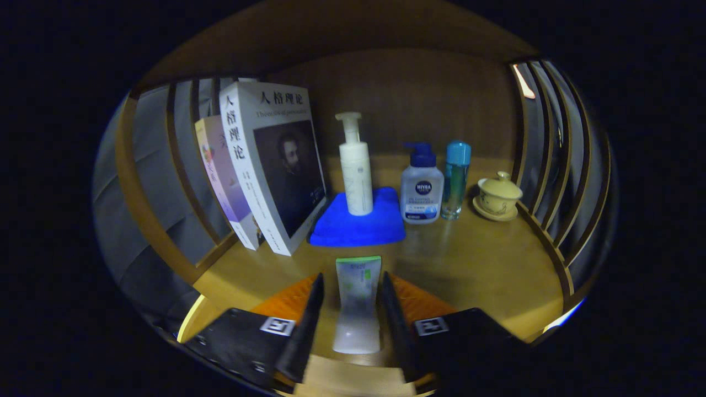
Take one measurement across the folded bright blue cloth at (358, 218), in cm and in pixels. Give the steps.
Physical size: about 12.5 cm
Edge pixels: (316, 224), (400, 214)
Size in pixels = sqrt((400 - 316)^2 + (224 - 214)^2) = 85 px
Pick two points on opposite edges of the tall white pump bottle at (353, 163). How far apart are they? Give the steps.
Physical size: about 4.2 cm
Edge pixels: (341, 165), (369, 162)
Size in pixels = sqrt((369 - 341)^2 + (165 - 162)^2) = 28 px
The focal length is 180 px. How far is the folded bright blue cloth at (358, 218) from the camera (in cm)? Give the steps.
Depth = focal length * physical size / size in pixels = 180 * 12.5 / 85 = 26.5 cm
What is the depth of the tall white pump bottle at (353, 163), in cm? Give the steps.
Depth = focal length * physical size / size in pixels = 180 * 4.2 / 28 = 27.0 cm
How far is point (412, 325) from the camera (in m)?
0.066
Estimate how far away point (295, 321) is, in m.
0.071
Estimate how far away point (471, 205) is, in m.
0.296
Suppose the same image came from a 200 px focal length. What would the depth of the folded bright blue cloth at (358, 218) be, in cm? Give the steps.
Depth = focal length * physical size / size in pixels = 200 * 12.5 / 85 = 29.4 cm
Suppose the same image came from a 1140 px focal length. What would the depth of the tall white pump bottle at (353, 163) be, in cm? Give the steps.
Depth = focal length * physical size / size in pixels = 1140 * 4.2 / 28 = 171.0 cm
